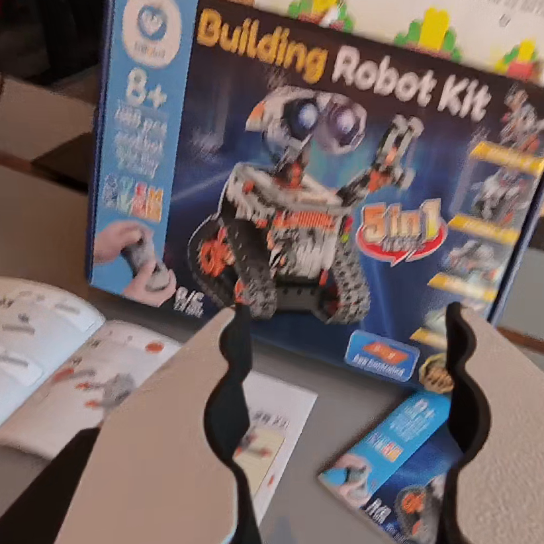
Operator: Along the viewing direction, how far away is the point at (x=257, y=474) (centimeters)? Reply in plain English.
Robot: Estimated at 35.3 cm.
Operator: quick q: the point at (x=147, y=299) under 30 cm from the cam?
Robot: no
Operator: Say how much deeper the point at (x=58, y=205) sits than the point at (x=153, y=359). Use centimeters. Reply in plain English.
Robot: That's about 16.7 cm.
Operator: What's nearer the camera in this picture, the point at (x=122, y=311) or the point at (x=420, y=81)? Reply in plain English.
Robot: The point at (x=420, y=81).
Operator: Give an estimate of the distance between the point at (x=420, y=81) and the point at (x=257, y=474). Use centimeters. Reply in plain English.
Robot: Best guess: 28.1 cm.
